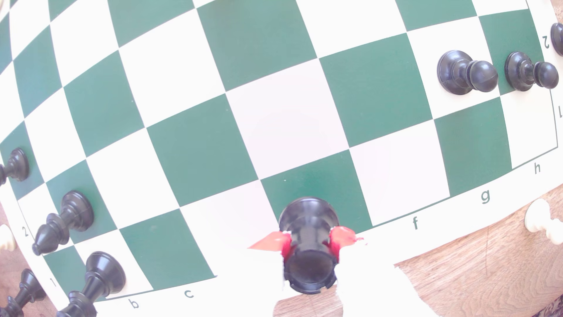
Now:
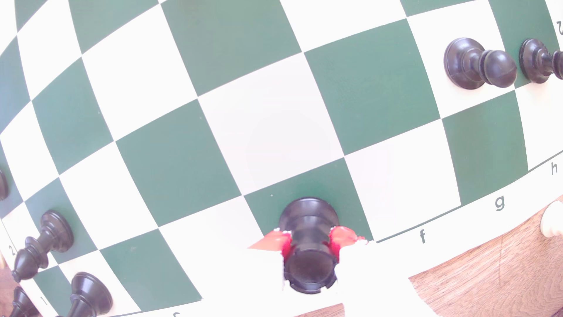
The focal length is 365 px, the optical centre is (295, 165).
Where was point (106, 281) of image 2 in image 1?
[121, 260]
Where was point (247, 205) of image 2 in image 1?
[262, 189]
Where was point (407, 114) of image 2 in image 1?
[403, 114]
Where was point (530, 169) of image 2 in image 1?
[513, 167]
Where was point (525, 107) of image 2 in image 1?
[510, 112]
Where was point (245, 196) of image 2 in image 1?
[262, 180]
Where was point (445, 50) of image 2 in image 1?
[438, 60]
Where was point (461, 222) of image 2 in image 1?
[450, 212]
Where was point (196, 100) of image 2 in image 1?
[224, 95]
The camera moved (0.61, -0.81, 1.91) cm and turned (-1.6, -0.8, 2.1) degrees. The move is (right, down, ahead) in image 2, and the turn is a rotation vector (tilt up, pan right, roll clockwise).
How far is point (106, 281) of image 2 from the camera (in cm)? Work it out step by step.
Match in image 1: (121, 260)
Lens distortion: too large to triangulate
Depth by eye ≈ 13.8 cm
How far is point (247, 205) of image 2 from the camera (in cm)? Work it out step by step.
Match in image 1: (262, 189)
Lens distortion: small
Without the rotation = (262, 189) rotated by (1.6, 0.8, -2.1) degrees = (268, 180)
Shift in y = 180 - 205 = -25 px
Pixels from centre = 180 - 165 = 15 px
Depth = (focal length · move down - pixels from centre · move ahead) / shift = (365 · (-0.81) - 15 · 1.91) / (-25) = (-295.65 - 28.65) / (-25) = -324.3 / (-25) = 13.0 cm
